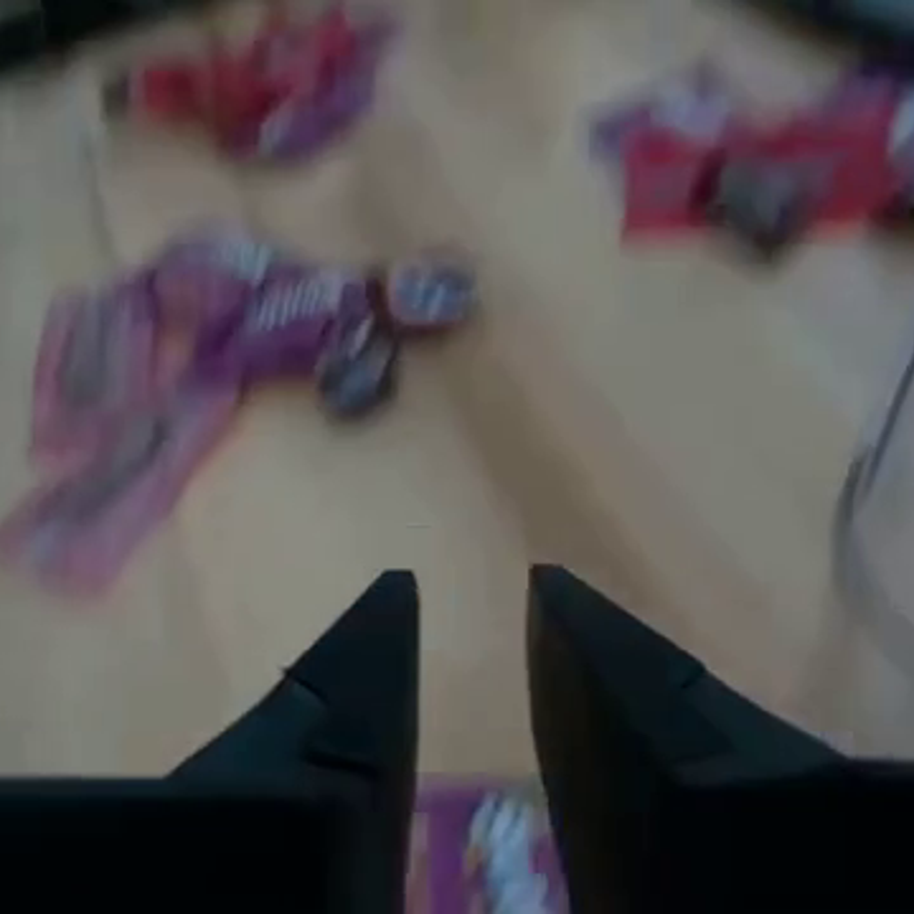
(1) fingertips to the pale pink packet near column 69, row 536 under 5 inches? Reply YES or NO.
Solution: NO.
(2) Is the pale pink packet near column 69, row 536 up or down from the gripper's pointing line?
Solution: Down.
